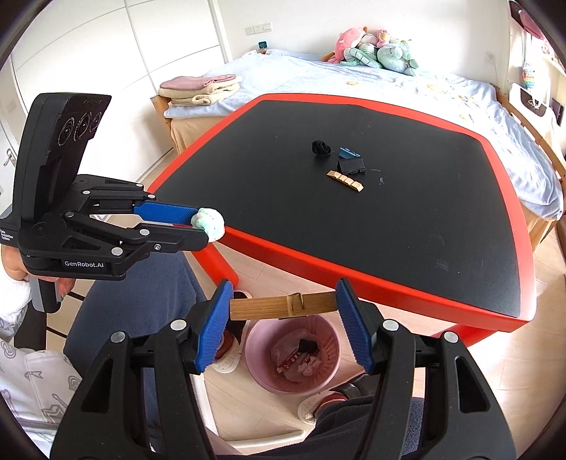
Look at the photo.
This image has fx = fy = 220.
Query: What's the distance to the wooden clothespin near <283, 304> from the camera position in millimeters? A rough figure will do.
Result: Approximately 114 mm.
Query: From this vantage point, how far off is the red-rimmed black table near <354, 247> in millimeters? A rough figure will do.
Result: 242 mm from the camera.
Query: From the camera, how far is the wad near <208, 224> in millimeters? A rough figure will do.
Result: The wad near <208, 224> sits about 155 mm away.
Query: What's the distance to the tan segmented strip near <345, 180> from the camera position in millimeters? A rough figure will do.
Result: Estimated at 305 mm.
Query: Find the distance between the bin near <293, 354> and the camera. Report lengths in millimeters. A rough figure will do.
Result: I'd say 556 mm.
Query: Estimate depth: the blue block near <348, 152>. Report lengths in millimeters. A rough figure will do.
Result: Looks like 334 mm.
